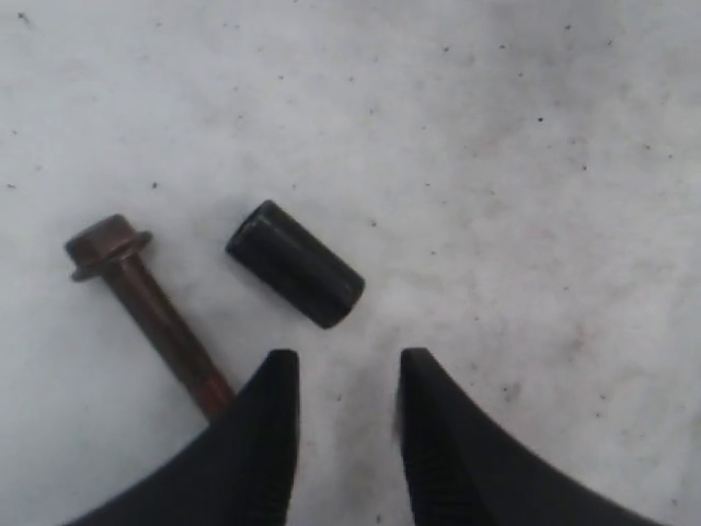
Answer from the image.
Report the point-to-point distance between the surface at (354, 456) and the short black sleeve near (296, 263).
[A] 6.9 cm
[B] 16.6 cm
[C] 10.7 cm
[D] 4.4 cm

A

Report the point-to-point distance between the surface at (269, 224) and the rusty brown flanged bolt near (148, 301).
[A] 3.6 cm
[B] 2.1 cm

A

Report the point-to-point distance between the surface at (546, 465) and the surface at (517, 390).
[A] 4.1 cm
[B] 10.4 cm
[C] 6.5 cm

B

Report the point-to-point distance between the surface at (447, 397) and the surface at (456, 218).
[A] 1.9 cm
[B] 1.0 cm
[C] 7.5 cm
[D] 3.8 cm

C

